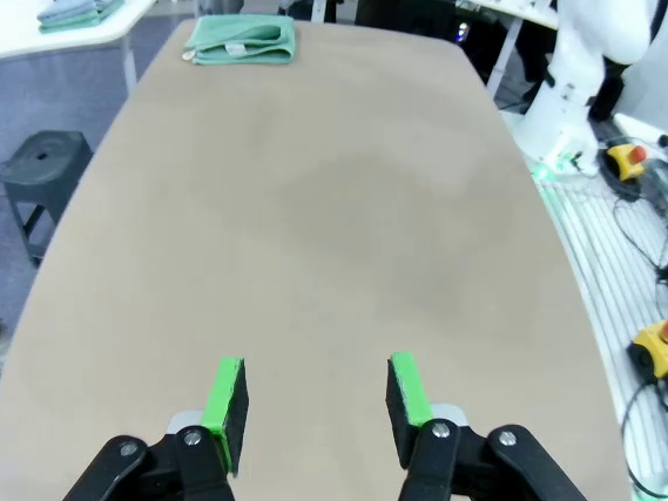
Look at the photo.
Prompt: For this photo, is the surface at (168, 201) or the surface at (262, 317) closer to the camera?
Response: the surface at (262, 317)

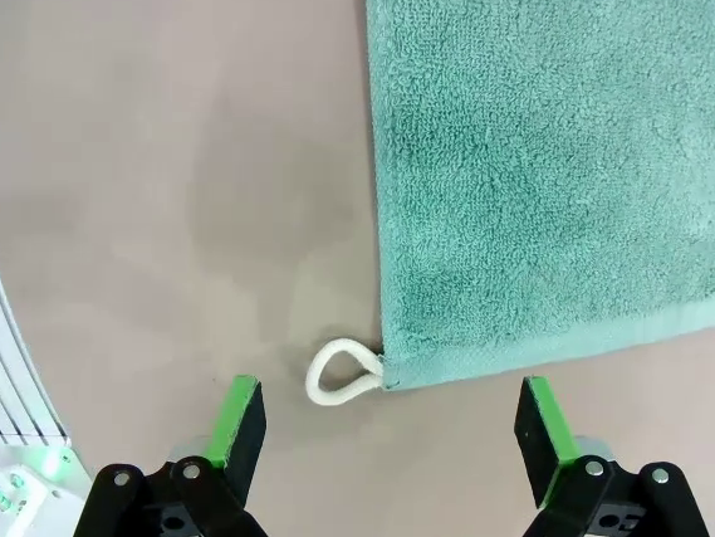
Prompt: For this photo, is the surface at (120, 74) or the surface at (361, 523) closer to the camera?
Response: the surface at (120, 74)

